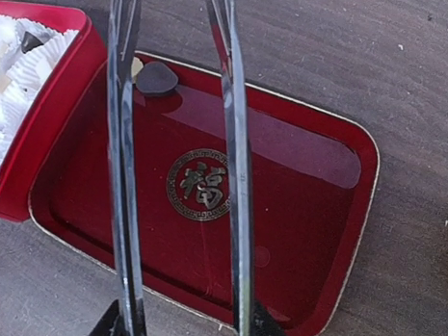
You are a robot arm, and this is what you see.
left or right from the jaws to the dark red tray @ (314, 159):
right
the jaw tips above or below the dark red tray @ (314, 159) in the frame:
below
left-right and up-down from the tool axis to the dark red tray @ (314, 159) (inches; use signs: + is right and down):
3.9, 0.9
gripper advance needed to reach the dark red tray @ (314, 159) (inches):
5.8
